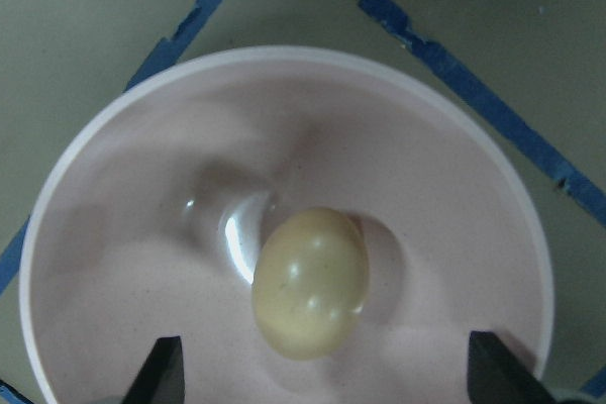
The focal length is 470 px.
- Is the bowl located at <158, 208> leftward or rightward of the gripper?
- Left.
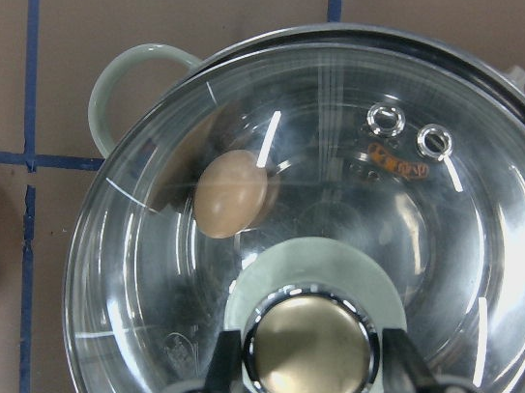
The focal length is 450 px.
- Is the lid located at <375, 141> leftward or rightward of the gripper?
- Right.
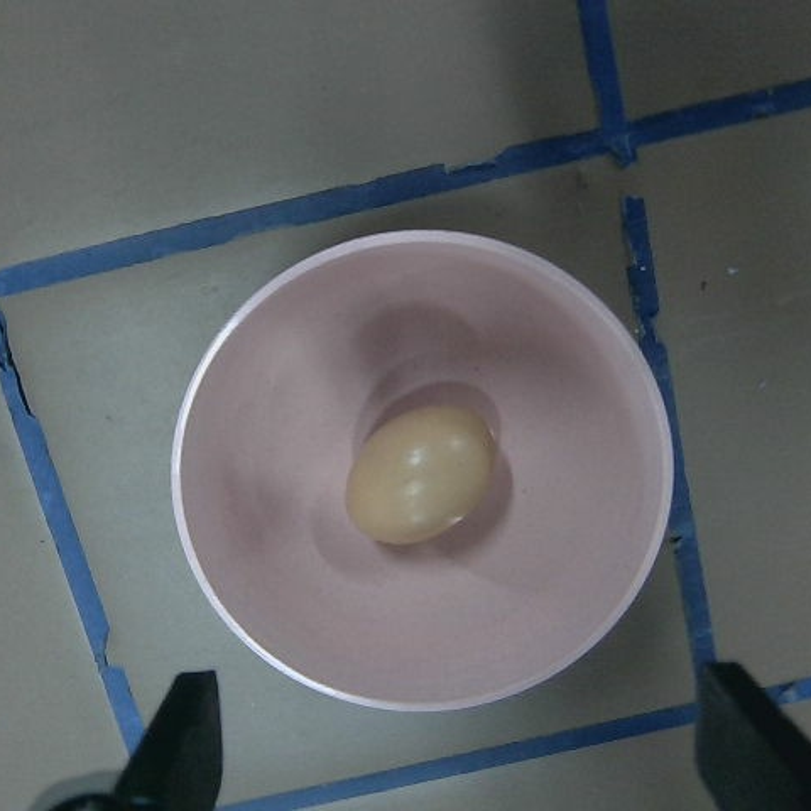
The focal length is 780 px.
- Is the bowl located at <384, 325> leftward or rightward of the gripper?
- Left.
